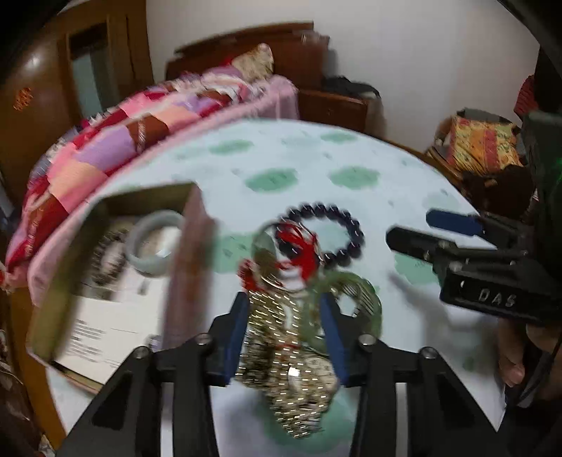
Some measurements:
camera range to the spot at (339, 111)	1.26 m
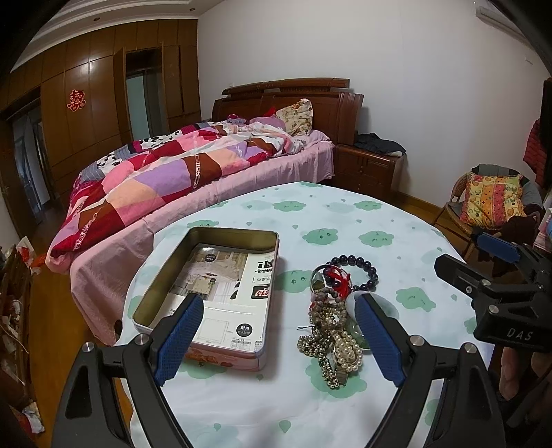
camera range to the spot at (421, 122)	1.28 m
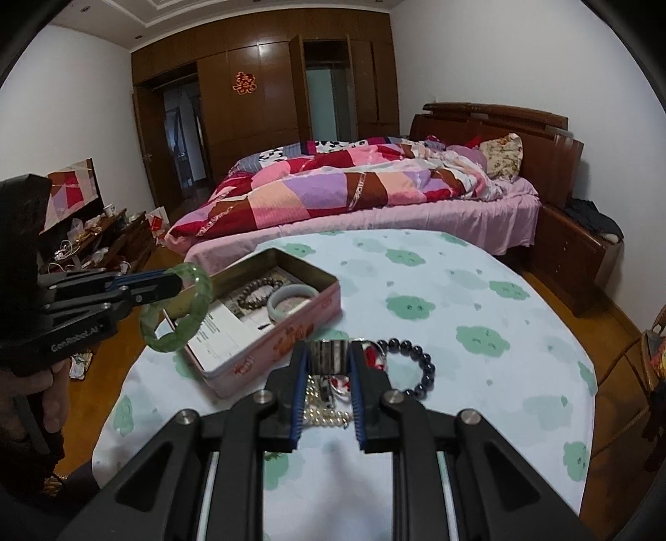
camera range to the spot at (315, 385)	0.24 m
